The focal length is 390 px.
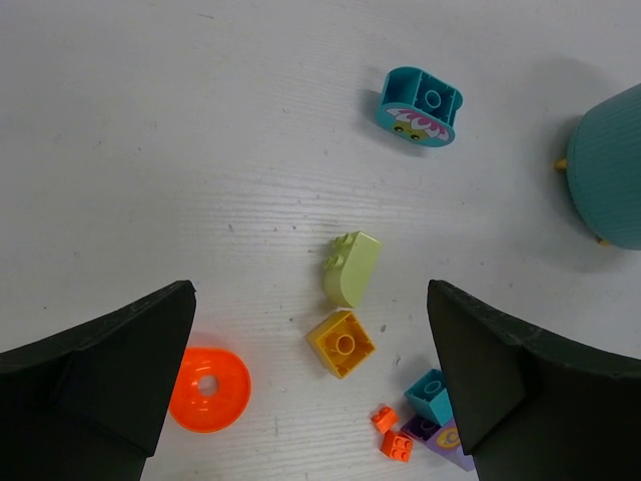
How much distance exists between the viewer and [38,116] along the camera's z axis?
0.23 metres

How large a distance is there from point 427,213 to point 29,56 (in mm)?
282

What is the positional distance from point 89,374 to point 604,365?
102mm

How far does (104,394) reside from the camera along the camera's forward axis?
0.09 meters

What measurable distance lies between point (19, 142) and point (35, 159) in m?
0.01

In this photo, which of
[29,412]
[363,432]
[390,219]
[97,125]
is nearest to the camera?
[29,412]

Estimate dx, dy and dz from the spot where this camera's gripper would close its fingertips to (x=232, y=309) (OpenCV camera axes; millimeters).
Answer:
(-52, 24, 102)

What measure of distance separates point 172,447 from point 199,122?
0.20m

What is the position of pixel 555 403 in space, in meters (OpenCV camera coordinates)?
(0.041, 0.027, 0.068)

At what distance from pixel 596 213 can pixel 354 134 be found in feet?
0.74

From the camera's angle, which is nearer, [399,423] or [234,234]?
[234,234]

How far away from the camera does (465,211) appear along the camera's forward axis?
325 millimetres

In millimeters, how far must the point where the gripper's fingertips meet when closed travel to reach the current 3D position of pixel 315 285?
124

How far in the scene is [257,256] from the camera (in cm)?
26.1

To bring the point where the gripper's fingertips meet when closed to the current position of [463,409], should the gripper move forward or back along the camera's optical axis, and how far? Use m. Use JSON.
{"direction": "back", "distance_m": 0.035}

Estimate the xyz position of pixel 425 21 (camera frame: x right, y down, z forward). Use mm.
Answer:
(88, -193, 334)

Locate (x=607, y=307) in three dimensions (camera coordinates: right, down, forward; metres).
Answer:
(0.274, 0.059, 0.374)

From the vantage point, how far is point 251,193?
0.26m

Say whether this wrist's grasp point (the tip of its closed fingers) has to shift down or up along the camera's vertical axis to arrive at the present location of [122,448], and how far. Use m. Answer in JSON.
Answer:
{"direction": "down", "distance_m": 0.036}

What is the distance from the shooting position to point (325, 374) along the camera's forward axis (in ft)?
0.88

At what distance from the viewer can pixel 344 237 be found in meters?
0.26

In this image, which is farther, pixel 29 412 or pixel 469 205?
pixel 469 205

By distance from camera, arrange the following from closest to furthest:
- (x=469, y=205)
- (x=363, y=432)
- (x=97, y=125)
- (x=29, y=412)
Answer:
(x=29, y=412) < (x=97, y=125) < (x=363, y=432) < (x=469, y=205)

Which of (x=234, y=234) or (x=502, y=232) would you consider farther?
(x=502, y=232)

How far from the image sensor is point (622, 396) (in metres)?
0.05

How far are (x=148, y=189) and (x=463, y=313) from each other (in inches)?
8.04

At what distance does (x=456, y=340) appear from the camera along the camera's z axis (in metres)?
0.12
